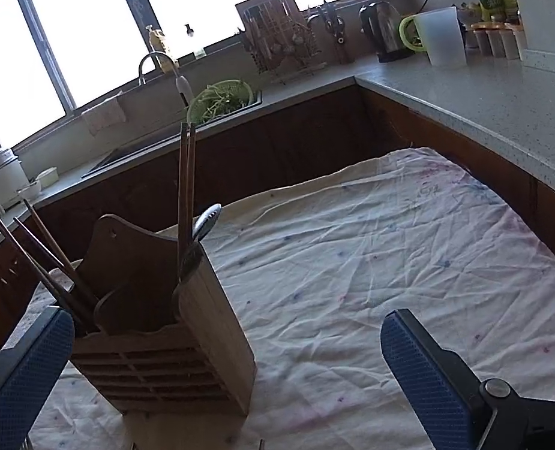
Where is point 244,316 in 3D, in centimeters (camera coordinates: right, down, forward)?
(-3.3, 9.8, 38.3)

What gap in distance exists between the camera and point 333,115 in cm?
121.3

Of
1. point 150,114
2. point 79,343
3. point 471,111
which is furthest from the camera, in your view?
point 150,114

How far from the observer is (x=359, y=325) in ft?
1.045

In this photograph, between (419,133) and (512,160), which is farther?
(419,133)

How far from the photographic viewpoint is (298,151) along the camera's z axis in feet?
4.174

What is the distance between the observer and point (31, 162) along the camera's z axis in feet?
5.391

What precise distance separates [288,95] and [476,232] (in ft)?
3.128

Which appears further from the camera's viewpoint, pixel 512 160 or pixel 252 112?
pixel 252 112

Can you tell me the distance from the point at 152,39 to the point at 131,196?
28.98 inches

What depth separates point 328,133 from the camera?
1.243 m

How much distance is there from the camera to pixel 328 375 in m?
0.282

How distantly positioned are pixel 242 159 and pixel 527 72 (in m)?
0.956

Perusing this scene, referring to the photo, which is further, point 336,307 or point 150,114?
point 150,114

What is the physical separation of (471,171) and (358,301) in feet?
1.135

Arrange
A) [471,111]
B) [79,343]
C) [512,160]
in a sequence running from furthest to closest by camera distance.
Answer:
[471,111], [512,160], [79,343]

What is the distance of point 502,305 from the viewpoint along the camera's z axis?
268 mm

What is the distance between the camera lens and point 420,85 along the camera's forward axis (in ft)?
2.426

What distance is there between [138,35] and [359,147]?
1173 millimetres

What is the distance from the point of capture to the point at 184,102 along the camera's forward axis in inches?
58.48

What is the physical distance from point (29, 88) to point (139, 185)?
39.45 inches

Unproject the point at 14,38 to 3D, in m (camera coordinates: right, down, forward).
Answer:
(-1.364, -0.991, 1.395)

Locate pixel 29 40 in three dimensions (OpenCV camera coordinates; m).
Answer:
(-1.266, -0.964, 1.421)
